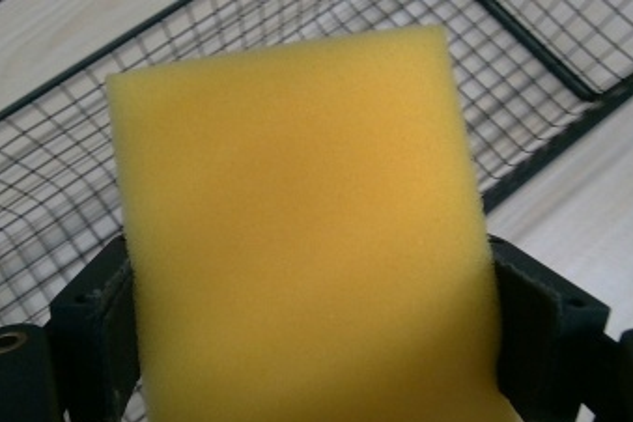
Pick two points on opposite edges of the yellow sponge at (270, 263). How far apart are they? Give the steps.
True size: about 6.8 cm
Edges: (138, 283), (484, 233)
Size in pixels = sqrt((484 - 138)^2 + (283 - 233)^2) = 350 px
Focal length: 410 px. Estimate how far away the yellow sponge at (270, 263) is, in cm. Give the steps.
Depth = focal length * true size / size in pixels = 410 * 6.8 / 350 = 8.0 cm
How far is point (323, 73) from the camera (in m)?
0.077
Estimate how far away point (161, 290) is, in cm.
7.6
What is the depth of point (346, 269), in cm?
7.6
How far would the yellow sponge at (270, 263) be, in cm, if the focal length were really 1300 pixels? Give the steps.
Depth = focal length * true size / size in pixels = 1300 * 6.8 / 350 = 25.3 cm
